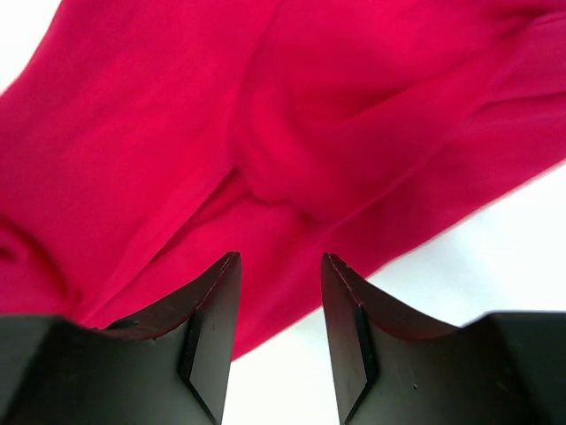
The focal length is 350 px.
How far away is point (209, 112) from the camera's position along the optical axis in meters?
0.178

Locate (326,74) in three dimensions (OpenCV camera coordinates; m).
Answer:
(0.023, -0.067, 0.172)

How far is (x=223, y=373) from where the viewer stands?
10.2 centimetres

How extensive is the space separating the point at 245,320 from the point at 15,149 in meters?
0.169

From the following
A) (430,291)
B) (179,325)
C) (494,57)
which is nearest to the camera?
(179,325)

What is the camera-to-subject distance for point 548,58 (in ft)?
0.539

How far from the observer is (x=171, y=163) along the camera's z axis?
19.2 centimetres

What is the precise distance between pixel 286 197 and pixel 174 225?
0.227 ft

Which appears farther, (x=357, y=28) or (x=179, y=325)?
(x=357, y=28)

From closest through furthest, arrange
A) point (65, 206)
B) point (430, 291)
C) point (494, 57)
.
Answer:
point (494, 57)
point (65, 206)
point (430, 291)

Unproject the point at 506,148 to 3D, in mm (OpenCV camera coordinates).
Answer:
(119, -33, 181)

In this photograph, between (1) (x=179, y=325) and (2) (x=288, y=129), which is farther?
(2) (x=288, y=129)

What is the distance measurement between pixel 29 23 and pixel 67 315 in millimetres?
175

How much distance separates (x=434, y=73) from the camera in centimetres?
17.1

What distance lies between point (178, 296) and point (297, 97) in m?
0.120

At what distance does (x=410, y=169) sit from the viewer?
0.187 meters

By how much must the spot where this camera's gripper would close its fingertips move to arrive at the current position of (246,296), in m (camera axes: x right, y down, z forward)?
(-0.022, 0.034, 0.076)

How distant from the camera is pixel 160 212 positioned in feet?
0.675

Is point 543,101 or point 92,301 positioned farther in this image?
point 92,301

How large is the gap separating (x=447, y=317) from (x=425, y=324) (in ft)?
0.612

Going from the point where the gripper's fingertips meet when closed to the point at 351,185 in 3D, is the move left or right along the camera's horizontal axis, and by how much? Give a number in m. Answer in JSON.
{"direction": "right", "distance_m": 0.040}

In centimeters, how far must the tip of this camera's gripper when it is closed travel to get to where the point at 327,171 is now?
6.5

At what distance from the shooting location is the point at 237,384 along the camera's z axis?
0.265m

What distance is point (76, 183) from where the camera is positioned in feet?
0.647

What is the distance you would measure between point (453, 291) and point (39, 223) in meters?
0.261

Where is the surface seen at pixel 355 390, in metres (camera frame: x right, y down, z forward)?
(0.016, 0.038, 0.073)

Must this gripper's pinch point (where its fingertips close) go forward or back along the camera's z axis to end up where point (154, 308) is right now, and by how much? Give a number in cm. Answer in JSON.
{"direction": "back", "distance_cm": 6.3}
